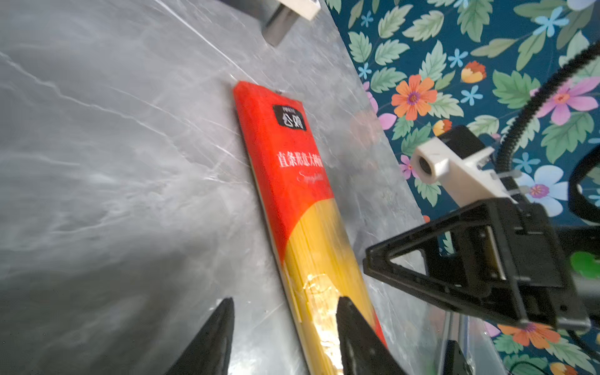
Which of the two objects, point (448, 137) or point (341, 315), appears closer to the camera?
point (341, 315)

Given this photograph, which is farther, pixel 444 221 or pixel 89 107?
pixel 444 221

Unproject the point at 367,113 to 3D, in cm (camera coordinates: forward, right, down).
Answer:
(42.7, 16.2, -14.5)

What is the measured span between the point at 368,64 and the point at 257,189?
0.501 metres

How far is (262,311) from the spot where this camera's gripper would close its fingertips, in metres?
0.059

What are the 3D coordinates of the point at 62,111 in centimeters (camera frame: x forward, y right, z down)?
(10.8, -11.7, -3.8)

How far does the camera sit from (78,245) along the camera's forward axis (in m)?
0.096

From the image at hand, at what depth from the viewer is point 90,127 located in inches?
4.48

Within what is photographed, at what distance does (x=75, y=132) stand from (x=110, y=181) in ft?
0.094

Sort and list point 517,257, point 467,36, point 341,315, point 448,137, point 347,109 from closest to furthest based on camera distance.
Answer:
point 341,315 < point 517,257 < point 448,137 < point 347,109 < point 467,36

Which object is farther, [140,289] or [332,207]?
[332,207]

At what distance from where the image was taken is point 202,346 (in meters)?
0.065

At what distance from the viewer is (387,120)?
0.519 meters

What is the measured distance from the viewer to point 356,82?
0.443 meters

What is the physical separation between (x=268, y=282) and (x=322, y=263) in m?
0.041

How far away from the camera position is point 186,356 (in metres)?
0.062

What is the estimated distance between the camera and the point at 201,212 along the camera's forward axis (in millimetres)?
139

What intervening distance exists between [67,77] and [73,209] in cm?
7.0

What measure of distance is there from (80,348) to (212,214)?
8.1cm

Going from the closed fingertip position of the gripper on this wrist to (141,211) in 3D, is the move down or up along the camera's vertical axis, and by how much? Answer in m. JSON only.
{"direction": "up", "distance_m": 0.040}

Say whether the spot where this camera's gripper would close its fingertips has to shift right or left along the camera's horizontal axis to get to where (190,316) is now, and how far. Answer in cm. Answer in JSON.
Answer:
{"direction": "left", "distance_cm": 5.3}

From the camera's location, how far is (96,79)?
4.85 inches

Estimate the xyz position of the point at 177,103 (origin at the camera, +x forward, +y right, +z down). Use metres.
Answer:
(0.153, -0.080, -0.059)

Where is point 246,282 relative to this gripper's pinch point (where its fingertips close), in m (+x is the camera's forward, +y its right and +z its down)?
(0.049, -0.028, 0.008)

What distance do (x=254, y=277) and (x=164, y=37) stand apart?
0.610 feet

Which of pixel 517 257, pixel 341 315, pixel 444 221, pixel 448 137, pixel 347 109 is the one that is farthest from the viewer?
pixel 347 109

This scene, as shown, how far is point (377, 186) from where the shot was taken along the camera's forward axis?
0.339 metres
